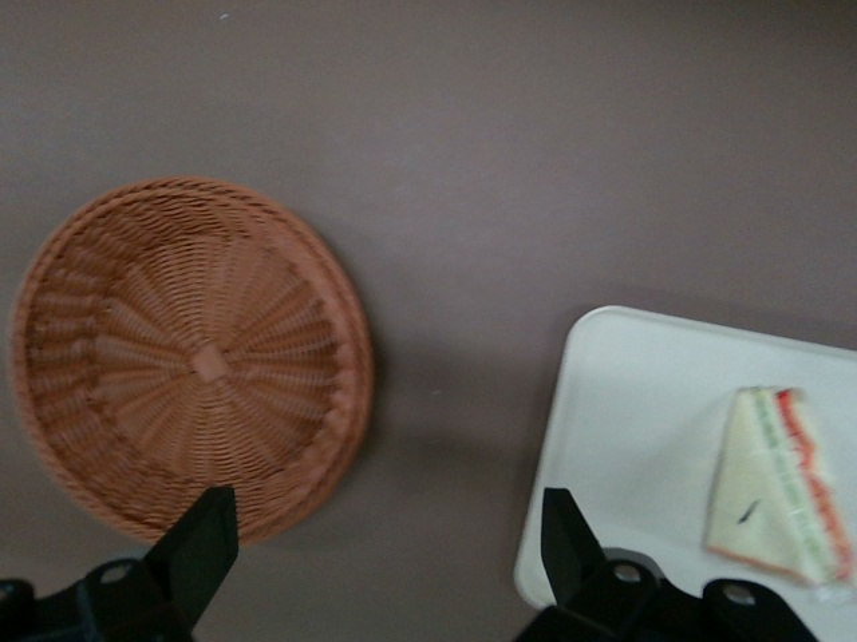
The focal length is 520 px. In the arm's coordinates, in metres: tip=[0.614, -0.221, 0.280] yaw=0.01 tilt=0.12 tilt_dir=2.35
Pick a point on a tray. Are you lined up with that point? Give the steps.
Tray: at (630, 400)
Going straight down, the gripper lands at: (444, 363)
Offset right in the image ≈ 0.154 m
Offset up in the image ≈ -0.031 m
Image right, in the arm's axes = (cos(yaw), sin(yaw)) = (cos(0.01), sin(0.01)) = (1.000, 0.010)
Image up, in the arm's axes = (-sin(yaw), cos(yaw)) = (-0.010, 1.000)
Move = offset right × image right + offset up × image up = 0.154 × (1.000, 0.010) + (-0.031) × (-0.010, 1.000) = (0.154, -0.029) m
Target = tip + move = (0.614, -0.221) + (0.154, -0.029) = (0.768, -0.250) m
Length of the move = √(0.154² + (-0.029)²) = 0.157 m
Lined up (within 0.02 m)? 0.157 ≥ 0.02, so no
